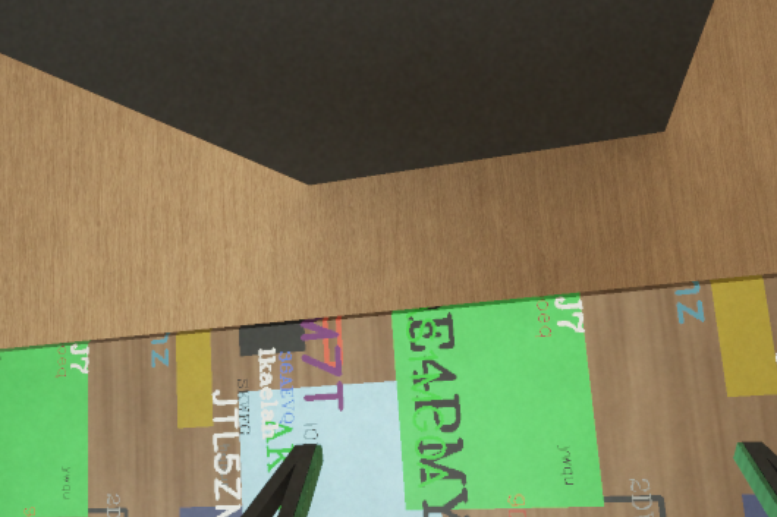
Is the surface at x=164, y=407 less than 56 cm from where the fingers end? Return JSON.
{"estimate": true}
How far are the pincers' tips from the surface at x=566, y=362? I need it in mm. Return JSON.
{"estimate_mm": 131}
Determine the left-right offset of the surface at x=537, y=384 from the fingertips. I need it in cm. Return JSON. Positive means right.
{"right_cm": 1.9}
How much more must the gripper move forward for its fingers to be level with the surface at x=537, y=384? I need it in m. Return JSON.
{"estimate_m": 0.111}
